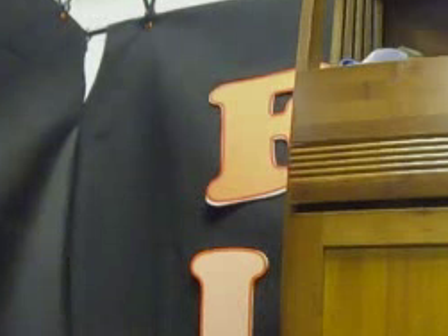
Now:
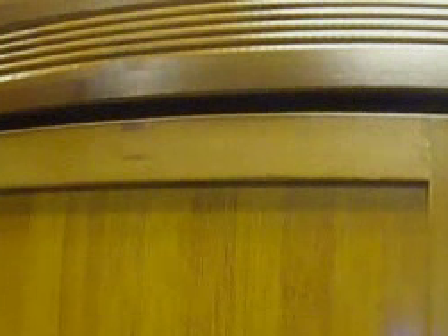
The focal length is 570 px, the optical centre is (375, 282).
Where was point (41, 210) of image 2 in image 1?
[369, 258]
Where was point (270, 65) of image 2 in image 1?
out of view
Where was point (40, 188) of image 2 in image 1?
[368, 247]
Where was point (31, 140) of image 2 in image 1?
[358, 219]
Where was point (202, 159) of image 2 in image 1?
out of view
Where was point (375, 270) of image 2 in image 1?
out of view
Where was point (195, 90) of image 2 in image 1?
out of view
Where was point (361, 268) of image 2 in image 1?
out of view
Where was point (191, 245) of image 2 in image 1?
out of view
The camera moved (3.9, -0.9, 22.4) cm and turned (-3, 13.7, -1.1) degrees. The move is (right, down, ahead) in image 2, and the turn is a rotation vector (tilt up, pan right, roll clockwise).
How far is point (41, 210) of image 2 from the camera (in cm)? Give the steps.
Same point in image 1: (369, 258)
Lens distortion: too large to triangulate
Depth by eye ≈ 22.6 cm
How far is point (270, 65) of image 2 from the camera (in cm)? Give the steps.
Same point in image 1: out of view, so can't triangulate
Depth by eye ≈ 23.5 cm
